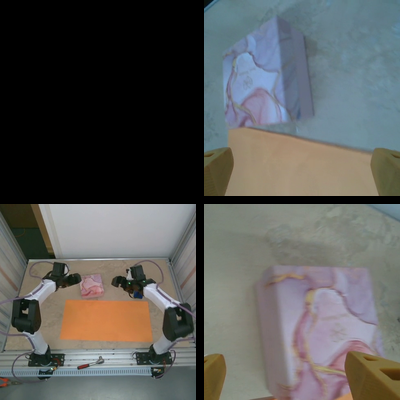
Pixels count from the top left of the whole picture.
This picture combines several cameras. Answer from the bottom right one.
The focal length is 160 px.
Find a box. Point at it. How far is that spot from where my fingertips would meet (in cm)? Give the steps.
Where the fingertips would meet: pixel (283, 359), depth ≈ 9.4 cm
Box: pixel (324, 326), depth ≈ 17.7 cm
Forward = object depth − fingertip depth = 17.7 − 9.4 = 8.3 cm
Right of the fingertips ≈ 4.6 cm
Down from the fingertips ≈ -0.6 cm
Distance = √(forward² + right² + down²) = √(8.3² + 4.6² + (-0.6)²) = 9.5 cm
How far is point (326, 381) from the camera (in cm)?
16.7
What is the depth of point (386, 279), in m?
0.365
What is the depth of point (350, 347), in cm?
19.1
